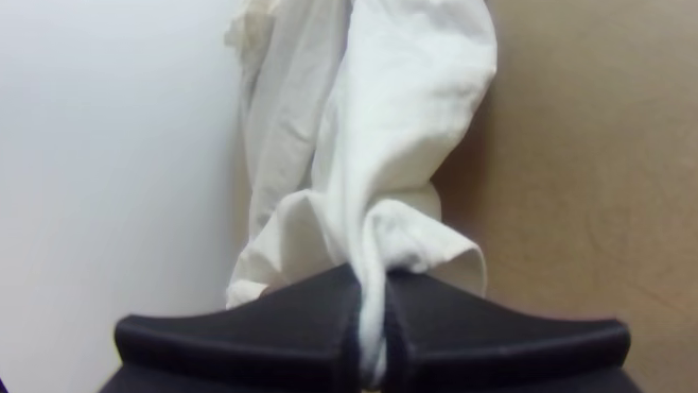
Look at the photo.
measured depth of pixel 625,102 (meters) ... 0.137
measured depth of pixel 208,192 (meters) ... 0.635
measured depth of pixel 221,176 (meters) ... 0.653
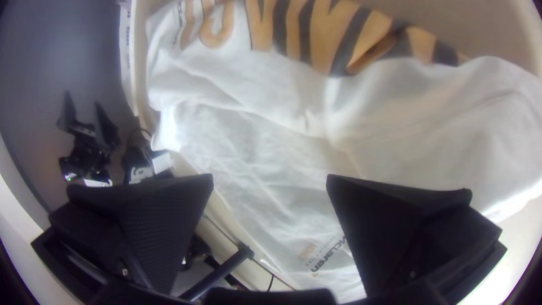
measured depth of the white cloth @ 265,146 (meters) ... 0.213
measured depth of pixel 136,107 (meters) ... 0.614
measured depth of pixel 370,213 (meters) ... 0.066
